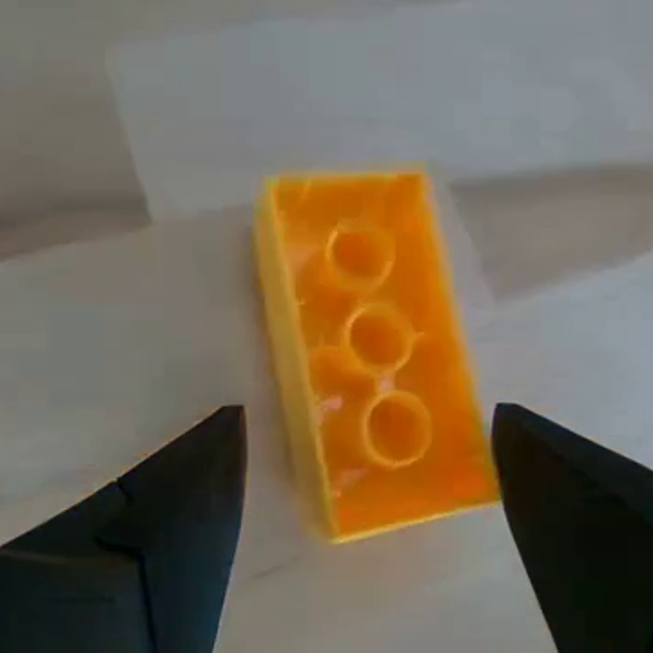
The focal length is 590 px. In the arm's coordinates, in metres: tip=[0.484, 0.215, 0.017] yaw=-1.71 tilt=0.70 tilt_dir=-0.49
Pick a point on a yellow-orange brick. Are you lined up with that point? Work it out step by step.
Yellow-orange brick: pixel (372, 370)
Going straight down, the gripper lands at: (375, 427)
Offset right in the picture ~ -0.002 m
Offset up in the picture ~ 0.010 m
Picture right, in the arm's axes = (cos(yaw), sin(yaw)) = (cos(-1.71), sin(-1.71)) = (-0.139, -0.990)
Picture up, in the arm's axes = (-sin(yaw), cos(yaw)) = (0.990, -0.139)
Move = offset right * picture right + offset up * picture up = -0.002 * (-0.139, -0.990) + 0.010 * (0.990, -0.139) = (0.010, 0.001) m
New position = tip + move = (0.484, 0.215) + (0.010, 0.001) = (0.494, 0.216) m
Length of the move = sqrt(0.010**2 + 0.001**2) = 0.010 m
Lined up (within 0.02 m)? 0.010 < 0.02, so yes
